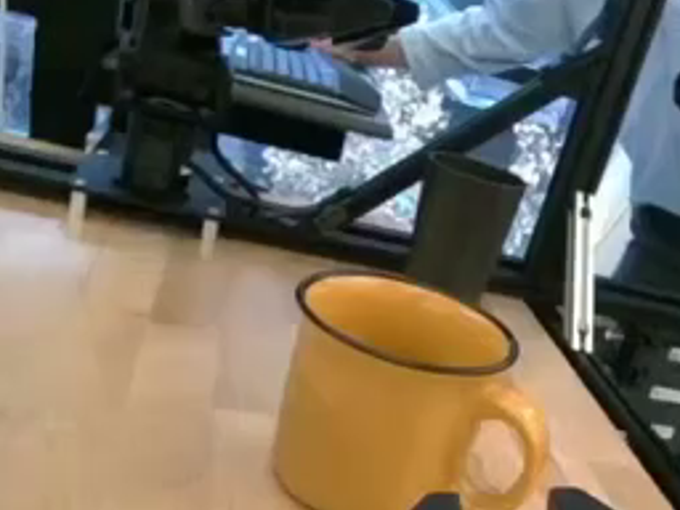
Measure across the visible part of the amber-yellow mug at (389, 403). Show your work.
Physical size ~ 12.6 cm
Edges: (286, 388), (546, 427)
Size in the image = sqrt((546 - 286)**2 + (427 - 388)**2) = 263 px
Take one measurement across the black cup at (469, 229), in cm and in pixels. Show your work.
Physical size ~ 7.0 cm
Edges: (418, 211), (503, 242)
Size in the image = sqrt((503 - 418)**2 + (242 - 211)**2) = 90 px
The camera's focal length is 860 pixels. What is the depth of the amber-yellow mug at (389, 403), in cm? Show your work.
Distance = focal length * physical size / size in the image = 860 * 12.6 / 263 = 41.2 cm
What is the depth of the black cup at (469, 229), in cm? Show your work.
Distance = focal length * physical size / size in the image = 860 * 7.0 / 90 = 66.9 cm
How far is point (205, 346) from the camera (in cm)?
55.9
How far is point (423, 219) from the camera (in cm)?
67.3
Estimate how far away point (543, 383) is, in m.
0.662
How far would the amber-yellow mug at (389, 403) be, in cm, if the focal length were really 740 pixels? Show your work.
Distance = focal length * physical size / size in the image = 740 * 12.6 / 263 = 35.5 cm
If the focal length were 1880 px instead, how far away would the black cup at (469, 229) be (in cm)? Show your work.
Distance = focal length * physical size / size in the image = 1880 * 7.0 / 90 = 146.2 cm
